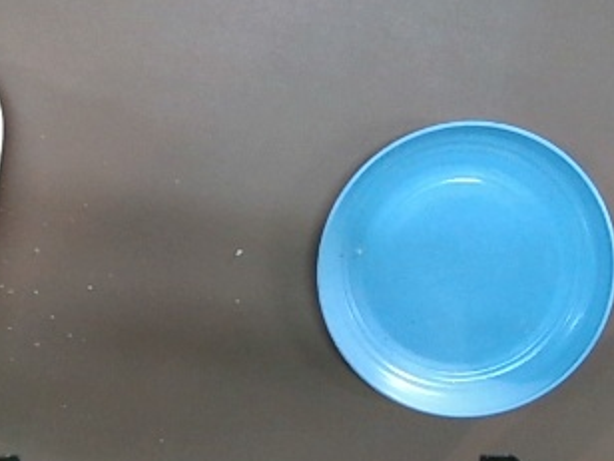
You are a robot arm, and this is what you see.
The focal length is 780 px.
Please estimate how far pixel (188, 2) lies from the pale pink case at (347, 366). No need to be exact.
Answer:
not found
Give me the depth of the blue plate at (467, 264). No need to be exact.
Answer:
approximately 53 centimeters
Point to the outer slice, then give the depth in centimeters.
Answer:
not in this picture
